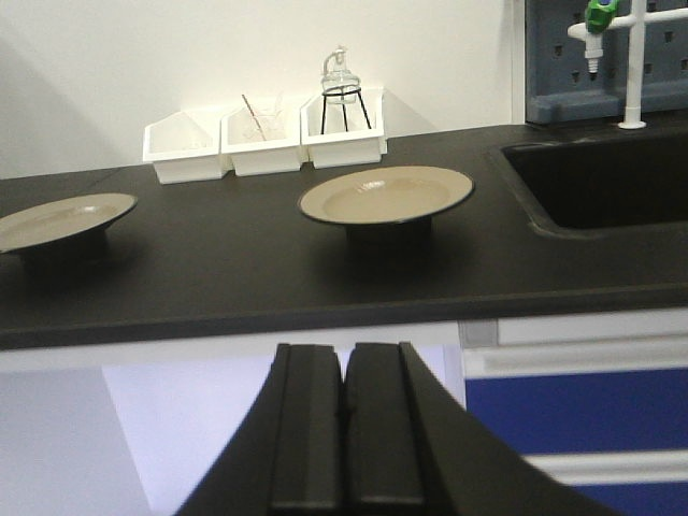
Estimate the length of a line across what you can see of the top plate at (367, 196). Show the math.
Real size ≈ 21.6 cm
Edge pixels: (299, 203), (472, 187)
Apparent size = √((472 − 299)² + (203 − 187)²) = 174 px
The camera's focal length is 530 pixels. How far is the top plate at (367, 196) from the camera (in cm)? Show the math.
Depth = focal length × real size / apparent size = 530 × 21.6 / 174 = 65.8 cm
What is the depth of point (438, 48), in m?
1.122
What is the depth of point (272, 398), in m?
0.099
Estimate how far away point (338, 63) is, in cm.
103.9
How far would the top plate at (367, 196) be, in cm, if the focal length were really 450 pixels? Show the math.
Depth = focal length × real size / apparent size = 450 × 21.6 / 174 = 55.9 cm
